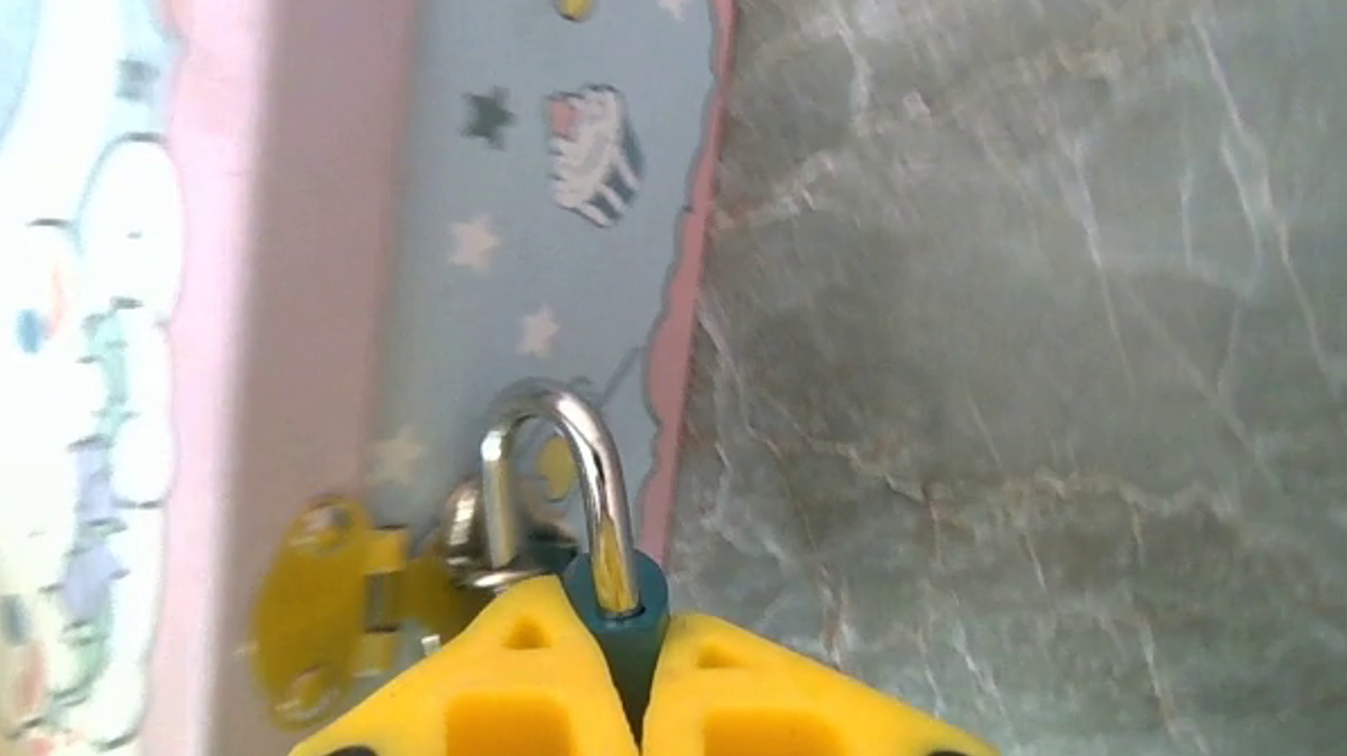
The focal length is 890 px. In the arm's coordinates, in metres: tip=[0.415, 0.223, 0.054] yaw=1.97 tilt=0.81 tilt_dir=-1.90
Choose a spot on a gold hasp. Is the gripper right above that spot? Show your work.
Gold hasp: at (330, 610)
Going straight down, the gripper lands at: (816, 583)
Gap right in the image: about -0.023 m
Gap up in the image: about 0.005 m, ignoring height (the point only appears below the landing spot because of the viewpoint)
Image right, in the arm's axes = (cos(yaw), sin(yaw)) = (cos(1.97), sin(1.97)) = (-0.389, 0.921)
Image up, in the arm's axes = (-sin(yaw), cos(yaw)) = (-0.921, -0.389)
Move = gap right * image right + gap up * image up = -0.023 * (-0.389, 0.921) + 0.005 * (-0.921, -0.389) = (0.004, -0.023) m
New position = tip + move = (0.415, 0.223) + (0.004, -0.023) = (0.419, 0.200) m
Distance to move = sqrt(0.004^2 + (-0.023)^2) = 0.023 m
Lined up (within 0.02 m)? 0.023 >= 0.02, so no
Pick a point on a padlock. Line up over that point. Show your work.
Padlock: at (614, 599)
Going straight down, the gripper lands at: (816, 583)
Gap right in the image: about 0.000 m
Gap up in the image: about 0.006 m
Image right, in the arm's axes = (cos(yaw), sin(yaw)) = (cos(1.97), sin(1.97)) = (-0.389, 0.921)
Image up, in the arm's axes = (-sin(yaw), cos(yaw)) = (-0.921, -0.389)
Move = gap right * image right + gap up * image up = 0.000 * (-0.389, 0.921) + 0.006 * (-0.921, -0.389) = (-0.006, -0.002) m
New position = tip + move = (0.415, 0.223) + (-0.006, -0.002) = (0.409, 0.221) m
Distance to move = sqrt((-0.006)^2 + (-0.002)^2) = 0.006 m
Already lined up (within 0.02 m)? 0.006 < 0.02, so yes
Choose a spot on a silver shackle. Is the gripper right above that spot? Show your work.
Silver shackle: at (599, 463)
Going straight down, the gripper lands at: (816, 583)
Gap right in the image: about -0.004 m
Gap up in the image: about 0.020 m
Image right, in the arm's axes = (cos(yaw), sin(yaw)) = (cos(1.97), sin(1.97)) = (-0.389, 0.921)
Image up, in the arm's axes = (-sin(yaw), cos(yaw)) = (-0.921, -0.389)
Move = gap right * image right + gap up * image up = -0.004 * (-0.389, 0.921) + 0.020 * (-0.921, -0.389) = (-0.017, -0.011) m
New position = tip + move = (0.415, 0.223) + (-0.017, -0.011) = (0.398, 0.212) m
Distance to move = sqrt((-0.017)^2 + (-0.011)^2) = 0.02025 m
Lined up (within 0.02 m)? 0.02025 >= 0.02, so no
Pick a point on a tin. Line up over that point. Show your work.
Tin: at (529, 147)
Going straight down, the gripper lands at: (816, 583)
Gap right in the image: about -0.016 m
Gap up in the image: about 0.055 m
Image right, in the arm's axes = (cos(yaw), sin(yaw)) = (cos(1.97), sin(1.97)) = (-0.389, 0.921)
Image up, in the arm's axes = (-sin(yaw), cos(yaw)) = (-0.921, -0.389)
Move = gap right * image right + gap up * image up = -0.016 * (-0.389, 0.921) + 0.055 * (-0.921, -0.389) = (-0.044, -0.036) m
New position = tip + move = (0.415, 0.223) + (-0.044, -0.036) = (0.371, 0.187) m
Distance to move = sqrt((-0.044)^2 + (-0.036)^2) = 0.057 m
Already lined up (within 0.02 m)? 0.057 >= 0.02, so no
